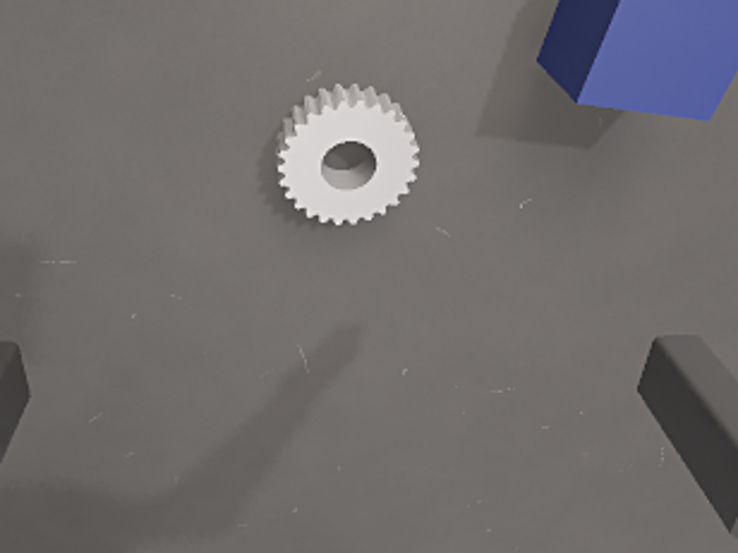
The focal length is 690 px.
(1) Guess how far the gear located at (360, 180) is from the lens. Give it in mm. Answer in JSON.
Solution: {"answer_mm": 174}
(2) Would you say pixel (513, 132) or pixel (626, 37) is farther from the camera? Answer in JSON.
Solution: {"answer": "pixel (513, 132)"}
(3) what is distance between the block located at (655, 25) and the gear located at (360, 180)
Give it in mm. Answer in JSON.
Solution: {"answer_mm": 72}
(4) Which is closer to the camera if you compare pixel (401, 463) and the block located at (655, 25)? Answer in JSON.
Solution: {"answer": "block located at (655, 25)"}
(5) How far off is pixel (324, 470) from whoever took this picture? Give it in mm. Answer in JSON.
Solution: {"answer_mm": 259}
